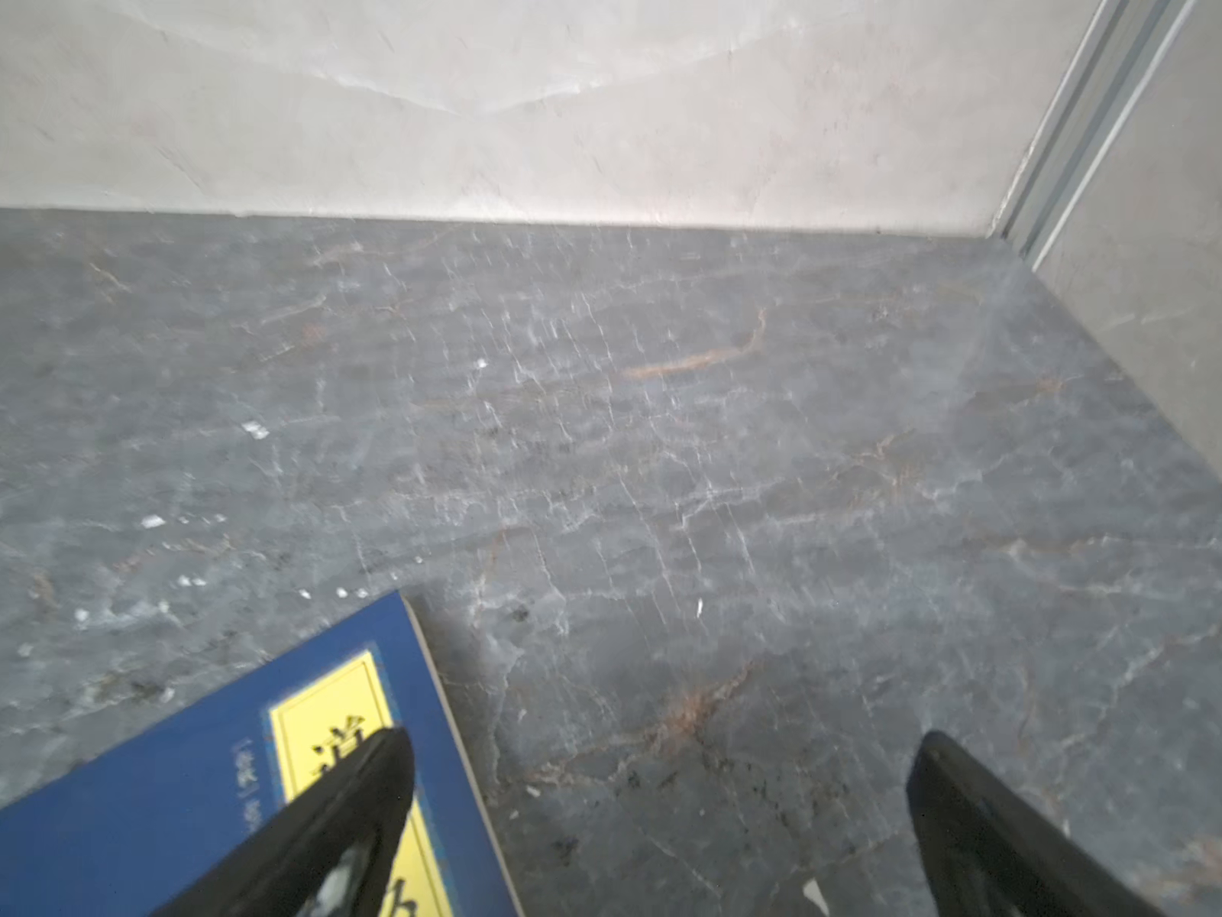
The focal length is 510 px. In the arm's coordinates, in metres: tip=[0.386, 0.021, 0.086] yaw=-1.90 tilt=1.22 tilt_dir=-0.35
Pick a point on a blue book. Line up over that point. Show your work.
Blue book: at (160, 792)
Where the gripper would land: (656, 832)
Error right in the image ≈ -0.139 m
Error up in the image ≈ 0.008 m
Image right, in the arm's axes = (cos(yaw), sin(yaw)) = (cos(-1.90), sin(-1.90)) = (-0.323, -0.946)
Image up, in the arm's axes = (-sin(yaw), cos(yaw)) = (0.946, -0.323)
Move = error right × image right + error up × image up = -0.139 × (-0.323, -0.946) + 0.008 × (0.946, -0.323) = (0.052, 0.129) m
New position = tip + move = (0.386, 0.021) + (0.052, 0.129) = (0.438, 0.150) m
Distance to move = √(0.052² + 0.129²) = 0.139 m
Already lined up (within 0.02 m)? 0.139 ≥ 0.02, so no
